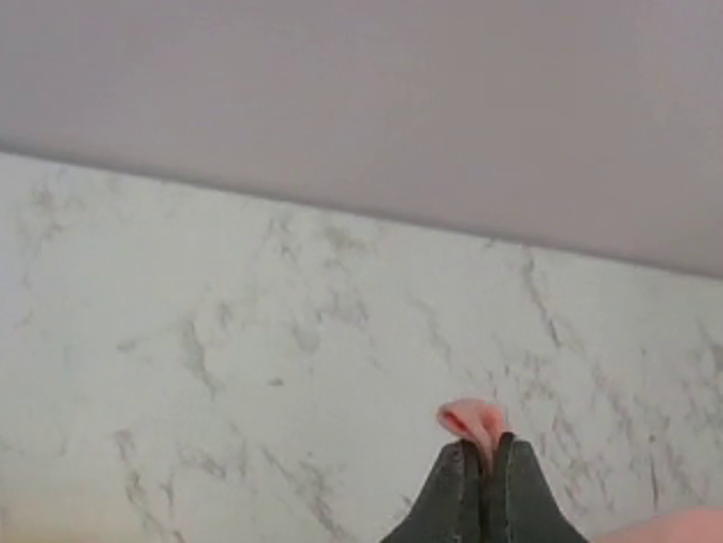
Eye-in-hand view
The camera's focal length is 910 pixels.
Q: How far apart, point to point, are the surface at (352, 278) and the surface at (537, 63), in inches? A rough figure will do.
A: 9 in
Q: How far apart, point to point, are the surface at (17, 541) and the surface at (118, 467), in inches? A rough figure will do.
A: 3 in
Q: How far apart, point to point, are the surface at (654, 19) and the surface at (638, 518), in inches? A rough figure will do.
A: 14 in
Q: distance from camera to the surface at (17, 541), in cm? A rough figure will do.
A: 60 cm
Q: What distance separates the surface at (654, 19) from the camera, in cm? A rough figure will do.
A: 60 cm
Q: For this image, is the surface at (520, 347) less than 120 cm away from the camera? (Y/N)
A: Y
